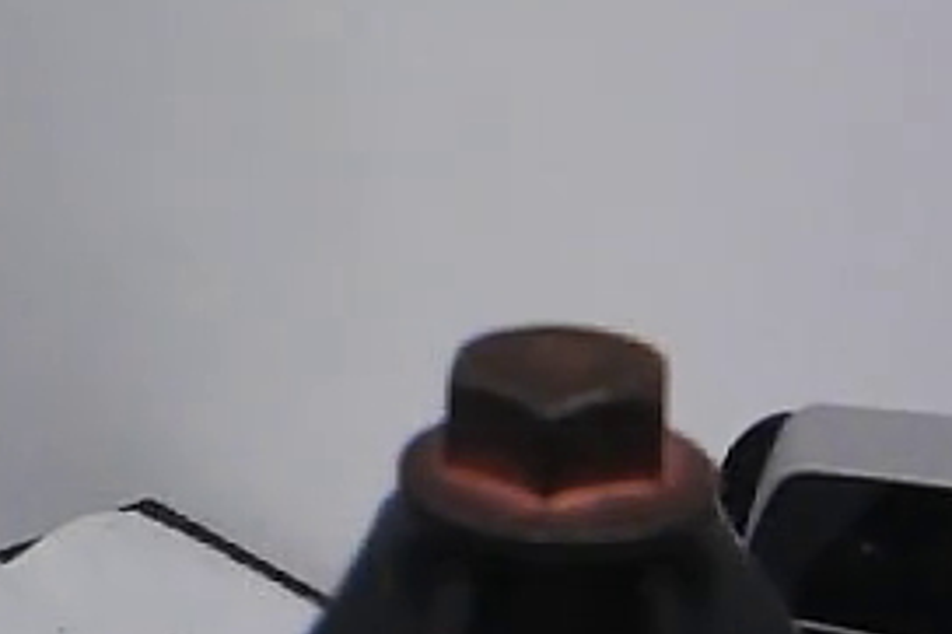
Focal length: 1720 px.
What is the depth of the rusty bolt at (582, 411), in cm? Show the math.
Actual size ≈ 1.4 cm
Edges: (449, 411), (663, 411)
Size in the image = 663 − 449 = 214 px
Depth = focal length × actual size / size in the image = 1720 × 1.4 / 214 = 11.3 cm
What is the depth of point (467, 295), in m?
0.829
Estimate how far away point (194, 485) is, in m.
0.935
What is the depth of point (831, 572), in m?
0.229
